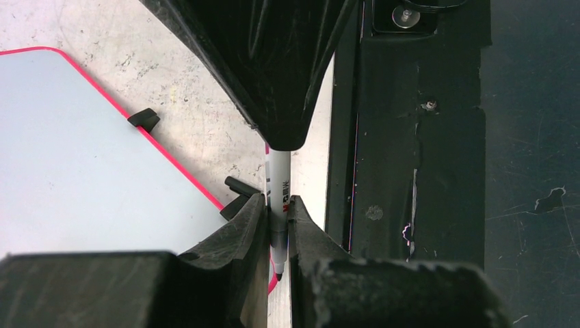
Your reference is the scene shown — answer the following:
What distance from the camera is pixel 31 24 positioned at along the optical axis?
15.94 inches

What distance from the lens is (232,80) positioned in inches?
3.30

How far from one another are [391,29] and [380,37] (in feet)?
0.047

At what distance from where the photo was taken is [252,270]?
0.073 metres

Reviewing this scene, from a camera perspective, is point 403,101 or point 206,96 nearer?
point 403,101

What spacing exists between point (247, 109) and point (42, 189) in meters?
0.264

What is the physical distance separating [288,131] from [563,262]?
13.49 inches

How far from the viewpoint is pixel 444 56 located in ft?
1.061

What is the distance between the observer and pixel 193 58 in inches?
14.40

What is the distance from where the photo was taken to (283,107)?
9.6cm

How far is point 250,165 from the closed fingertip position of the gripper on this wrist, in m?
0.195

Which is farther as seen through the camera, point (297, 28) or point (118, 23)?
point (118, 23)

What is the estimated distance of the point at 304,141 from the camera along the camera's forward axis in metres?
0.107

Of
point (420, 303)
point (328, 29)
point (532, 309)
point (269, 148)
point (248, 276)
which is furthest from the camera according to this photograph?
point (532, 309)

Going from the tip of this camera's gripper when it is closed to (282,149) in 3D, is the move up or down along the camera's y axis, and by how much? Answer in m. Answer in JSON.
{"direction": "up", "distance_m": 0.023}

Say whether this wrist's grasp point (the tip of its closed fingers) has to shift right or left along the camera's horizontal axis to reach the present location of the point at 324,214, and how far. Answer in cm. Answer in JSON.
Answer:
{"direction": "right", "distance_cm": 4.5}

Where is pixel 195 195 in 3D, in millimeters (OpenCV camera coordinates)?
(-92, 28, 296)

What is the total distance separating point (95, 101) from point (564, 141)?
0.511m

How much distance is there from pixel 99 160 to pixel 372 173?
28.0 cm

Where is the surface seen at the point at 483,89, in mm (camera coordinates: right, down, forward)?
(209, -84, 315)

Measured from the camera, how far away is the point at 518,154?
302mm

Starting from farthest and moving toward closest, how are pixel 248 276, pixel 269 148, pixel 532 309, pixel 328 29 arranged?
1. pixel 532 309
2. pixel 269 148
3. pixel 328 29
4. pixel 248 276

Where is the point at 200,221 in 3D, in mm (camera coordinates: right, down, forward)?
(-83, 50, 279)

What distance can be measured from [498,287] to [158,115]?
418mm

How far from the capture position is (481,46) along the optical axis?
1.050 ft

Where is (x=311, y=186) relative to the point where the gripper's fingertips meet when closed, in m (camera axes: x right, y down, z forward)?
(0.031, 0.004, 0.178)

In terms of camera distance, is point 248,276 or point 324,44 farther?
point 324,44
